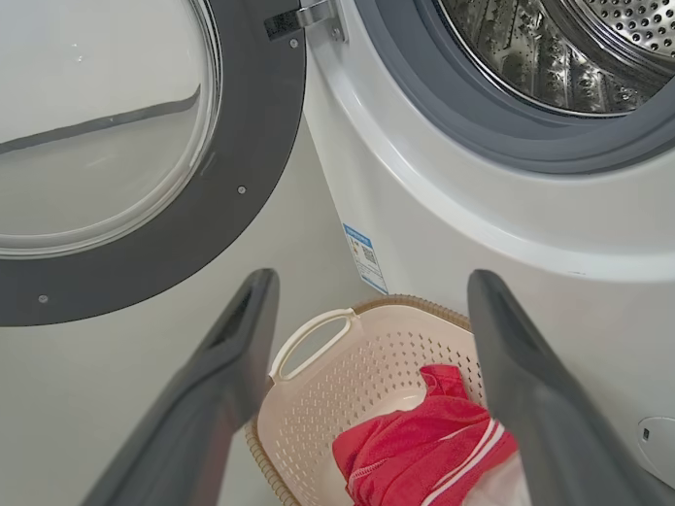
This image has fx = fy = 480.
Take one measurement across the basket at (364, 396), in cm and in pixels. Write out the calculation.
True size ≈ 21.5 cm
Opposite edges: (280, 500), (438, 306)
Size in the image = √((438 - 280)² + (500 - 306)²) = 250 px
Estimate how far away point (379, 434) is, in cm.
39.0
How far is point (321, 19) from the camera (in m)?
0.435
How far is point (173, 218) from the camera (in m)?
0.447
